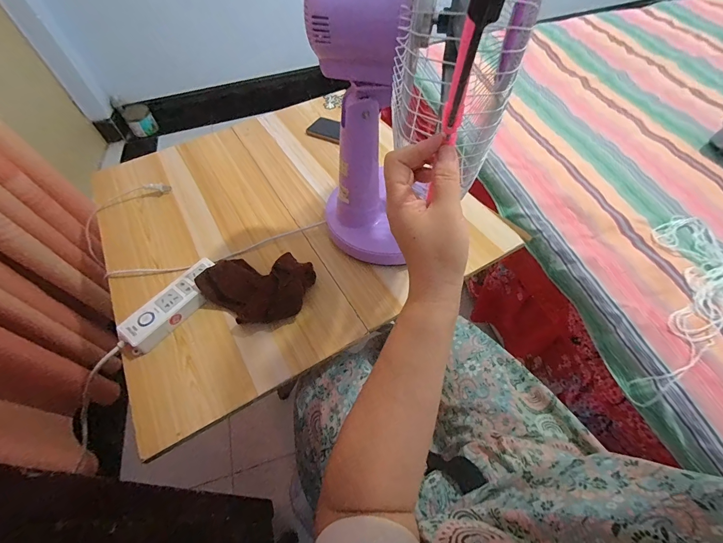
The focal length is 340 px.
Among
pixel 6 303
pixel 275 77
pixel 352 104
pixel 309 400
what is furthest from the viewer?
pixel 275 77

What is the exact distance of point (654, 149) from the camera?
80.3 centimetres

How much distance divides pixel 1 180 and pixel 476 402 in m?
1.071

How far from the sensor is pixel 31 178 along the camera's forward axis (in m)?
0.815

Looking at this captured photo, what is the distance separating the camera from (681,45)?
1117 millimetres

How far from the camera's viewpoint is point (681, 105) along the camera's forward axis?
0.907 metres

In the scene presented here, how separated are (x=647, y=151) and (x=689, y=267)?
35.8 centimetres

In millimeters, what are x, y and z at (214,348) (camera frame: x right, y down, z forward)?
(-229, 120, 526)

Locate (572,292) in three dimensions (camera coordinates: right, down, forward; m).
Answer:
(0.422, 0.042, 0.672)

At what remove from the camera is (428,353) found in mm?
271

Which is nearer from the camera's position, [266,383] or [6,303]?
[266,383]

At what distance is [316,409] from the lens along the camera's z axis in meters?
0.520

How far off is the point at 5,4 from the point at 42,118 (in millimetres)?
414

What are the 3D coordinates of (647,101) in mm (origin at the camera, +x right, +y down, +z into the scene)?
(784, -465, 924)

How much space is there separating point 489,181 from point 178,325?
2.475 ft

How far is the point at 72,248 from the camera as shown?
88.6 centimetres

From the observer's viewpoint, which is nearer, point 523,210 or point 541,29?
point 523,210

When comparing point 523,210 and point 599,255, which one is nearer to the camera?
point 599,255

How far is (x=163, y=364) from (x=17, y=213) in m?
0.603

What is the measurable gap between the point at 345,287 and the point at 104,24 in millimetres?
1971

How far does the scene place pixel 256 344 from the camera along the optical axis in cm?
52.7

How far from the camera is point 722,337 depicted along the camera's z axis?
1.727ft

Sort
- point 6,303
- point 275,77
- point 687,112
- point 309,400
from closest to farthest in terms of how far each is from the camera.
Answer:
point 309,400 < point 6,303 < point 687,112 < point 275,77
